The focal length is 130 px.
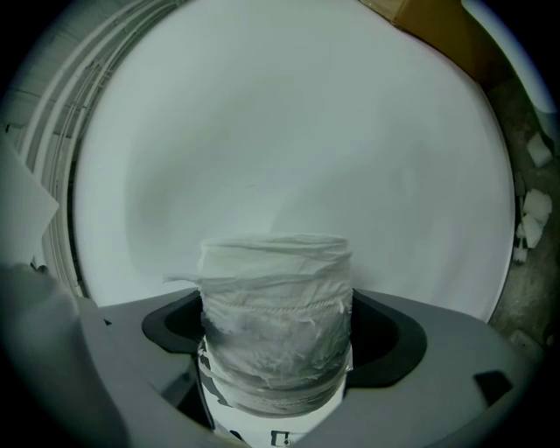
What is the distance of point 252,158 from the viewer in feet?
0.45

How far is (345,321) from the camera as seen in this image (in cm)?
6.1

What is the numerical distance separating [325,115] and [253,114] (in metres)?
0.09

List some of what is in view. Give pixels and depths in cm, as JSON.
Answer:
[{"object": "new roll", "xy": [275, 324], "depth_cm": 5.3}]

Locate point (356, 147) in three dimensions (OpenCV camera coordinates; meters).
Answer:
(0.087, -0.086, 0.124)

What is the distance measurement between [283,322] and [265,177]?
0.13 meters

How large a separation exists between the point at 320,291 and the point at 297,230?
0.08m

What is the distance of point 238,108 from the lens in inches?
5.27

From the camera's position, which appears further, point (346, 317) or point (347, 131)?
point (347, 131)

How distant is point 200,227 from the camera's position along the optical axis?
0.492ft

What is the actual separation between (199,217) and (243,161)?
0.09 metres

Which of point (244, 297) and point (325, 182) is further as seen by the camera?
point (325, 182)

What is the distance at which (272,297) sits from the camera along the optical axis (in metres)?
0.06

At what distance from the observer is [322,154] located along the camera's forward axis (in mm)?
129

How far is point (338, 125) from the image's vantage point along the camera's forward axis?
4.90 inches

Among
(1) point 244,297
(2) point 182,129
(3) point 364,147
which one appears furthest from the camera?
(2) point 182,129

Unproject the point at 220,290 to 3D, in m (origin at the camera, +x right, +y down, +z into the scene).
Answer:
(-0.031, 0.035, 0.062)

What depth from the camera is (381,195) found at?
125 millimetres
